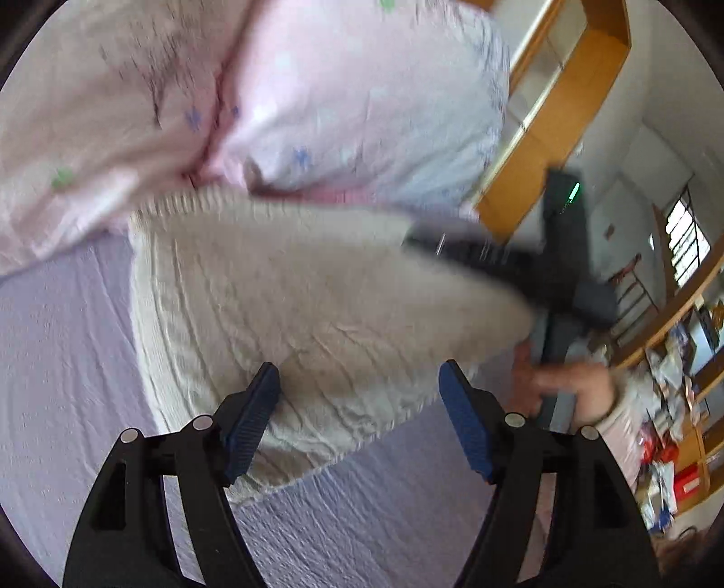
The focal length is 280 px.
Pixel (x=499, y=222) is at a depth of 160.8 cm.
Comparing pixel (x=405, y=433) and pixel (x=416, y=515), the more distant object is pixel (x=405, y=433).
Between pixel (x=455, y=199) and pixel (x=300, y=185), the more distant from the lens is pixel (x=455, y=199).
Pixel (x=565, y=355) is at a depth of 14.3 cm.
